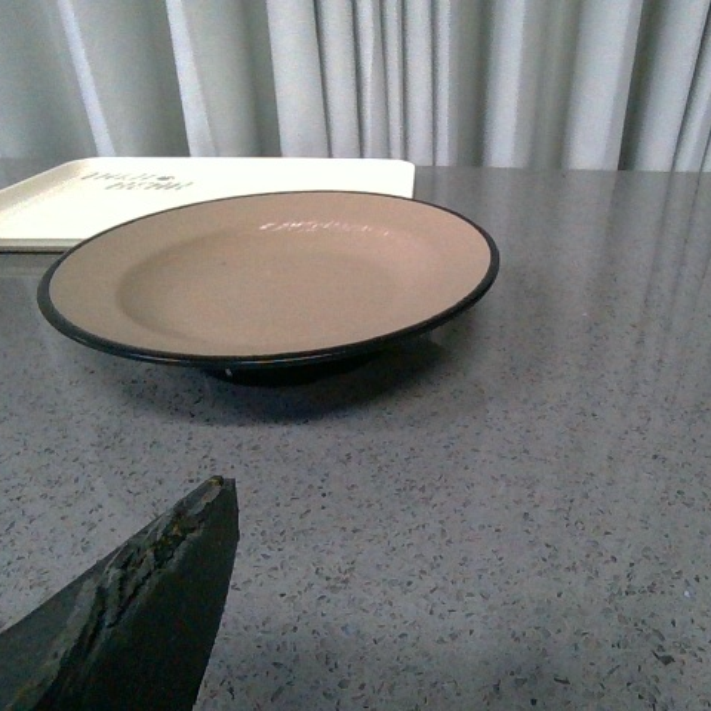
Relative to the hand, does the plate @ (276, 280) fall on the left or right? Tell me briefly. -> Going by the photo, left.
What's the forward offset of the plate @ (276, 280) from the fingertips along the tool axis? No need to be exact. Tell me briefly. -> It's 25 cm.
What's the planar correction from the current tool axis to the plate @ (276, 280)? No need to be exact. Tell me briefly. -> The gripper should go 9 cm left and 6 cm down.
